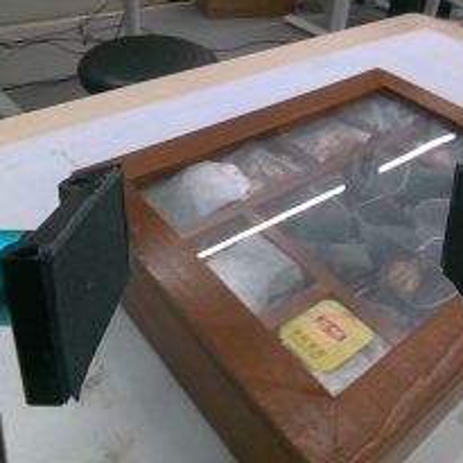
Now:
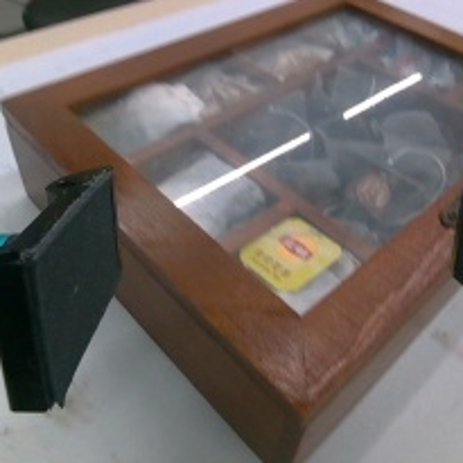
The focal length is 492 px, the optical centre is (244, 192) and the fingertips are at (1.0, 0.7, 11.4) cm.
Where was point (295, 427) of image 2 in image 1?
out of view
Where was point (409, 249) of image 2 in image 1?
[437, 337]
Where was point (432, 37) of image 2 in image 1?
out of view
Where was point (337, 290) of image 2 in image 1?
[368, 373]
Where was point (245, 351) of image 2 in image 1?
[283, 427]
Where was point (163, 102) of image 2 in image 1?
[214, 180]
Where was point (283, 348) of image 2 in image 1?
[317, 427]
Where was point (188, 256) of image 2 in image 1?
[233, 331]
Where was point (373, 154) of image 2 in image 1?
[406, 240]
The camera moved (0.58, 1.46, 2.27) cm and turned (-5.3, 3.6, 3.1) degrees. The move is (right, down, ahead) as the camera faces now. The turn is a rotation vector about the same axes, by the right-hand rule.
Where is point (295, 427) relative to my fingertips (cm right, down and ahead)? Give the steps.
In image 1: out of view, so can't triangulate
Depth by eye ≈ 14.2 cm
Right of the camera = (x - centre x) * depth / focal length = (295 - 244) * 14.2 / 492 = 1.5 cm
Down from the camera = (y - centre y) * depth / focal length = (427 - 192) * 14.2 / 492 = 6.8 cm
Offset = (right, down, depth) - fingertips = (1.5, 6.8, 14.2) - (1.0, 0.7, 11.4) = (0.5, 6.1, 2.8) cm
Would closing now pinch that exact spot? no
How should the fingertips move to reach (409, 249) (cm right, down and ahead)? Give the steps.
In image 1: (437, 337)
Lens distortion: small
With the camera's turn undone = (437, 337) rotated by (5.3, -3.6, -3.1) degrees = (404, 277)
Parallax in y = 277 - 249 = 28 px
Pixels from centre = 277 - 192 = 85 px
Depth = (focal length * move down - pixels from centre * move ahead) / parallax = (492 * 1.46 - 85 * 2.27) / 28 = (718.32 - 192.95) / 28 = 525.37 / 28 = 18.8 cm
Right of the camera = (x - centre x) * depth / focal length = (409 - 244) * 18.8 / 492 = 6.3 cm
Down from the camera = (y - centre y) * depth / focal length = (249 - 192) * 18.8 / 492 = 2.2 cm
Offset = (right, down, depth) - fingertips = (6.3, 2.2, 18.8) - (1.0, 0.7, 11.4) = (5.3, 1.5, 7.4) cm
Would closing now pinch that exact spot? no
